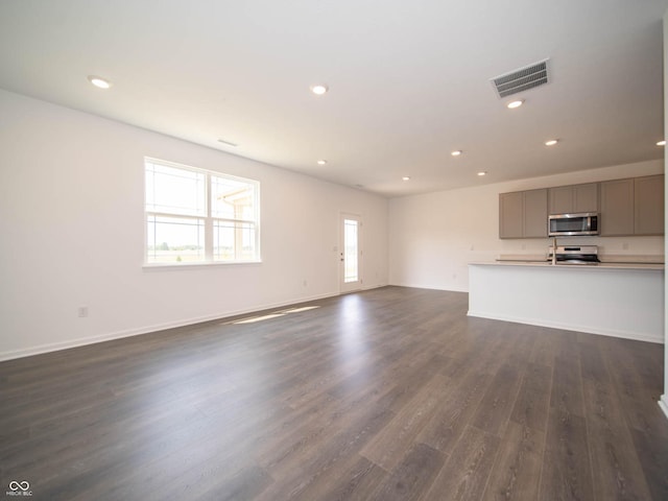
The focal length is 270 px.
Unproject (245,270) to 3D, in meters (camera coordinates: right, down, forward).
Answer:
(-1.63, 0.38, 4.98)

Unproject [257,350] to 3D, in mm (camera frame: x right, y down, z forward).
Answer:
(-901, 1171, 3166)

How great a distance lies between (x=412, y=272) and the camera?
834cm

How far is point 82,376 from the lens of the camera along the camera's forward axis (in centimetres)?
254

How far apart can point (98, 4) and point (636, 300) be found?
6282 millimetres

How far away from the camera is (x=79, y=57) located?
2338mm

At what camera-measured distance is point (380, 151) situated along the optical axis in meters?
4.57

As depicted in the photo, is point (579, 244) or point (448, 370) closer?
point (448, 370)

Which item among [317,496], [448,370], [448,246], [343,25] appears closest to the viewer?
[317,496]

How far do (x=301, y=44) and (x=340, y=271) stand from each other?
17.7 ft

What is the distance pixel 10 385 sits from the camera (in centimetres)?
236

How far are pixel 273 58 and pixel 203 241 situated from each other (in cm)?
315

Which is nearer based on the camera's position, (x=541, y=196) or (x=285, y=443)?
(x=285, y=443)

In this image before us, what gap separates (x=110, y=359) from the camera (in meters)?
2.90

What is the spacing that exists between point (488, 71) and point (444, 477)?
10.4 feet

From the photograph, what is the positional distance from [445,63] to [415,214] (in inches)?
239

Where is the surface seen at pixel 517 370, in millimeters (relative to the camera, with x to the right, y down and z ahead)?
(1808, 1179, 2660)

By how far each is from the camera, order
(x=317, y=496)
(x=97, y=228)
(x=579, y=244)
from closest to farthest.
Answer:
(x=317, y=496)
(x=97, y=228)
(x=579, y=244)

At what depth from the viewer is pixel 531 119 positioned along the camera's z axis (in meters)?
3.41

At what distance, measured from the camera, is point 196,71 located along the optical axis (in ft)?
8.25

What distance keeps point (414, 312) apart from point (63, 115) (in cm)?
572

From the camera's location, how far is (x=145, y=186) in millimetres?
3828

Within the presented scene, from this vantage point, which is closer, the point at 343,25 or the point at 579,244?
the point at 343,25
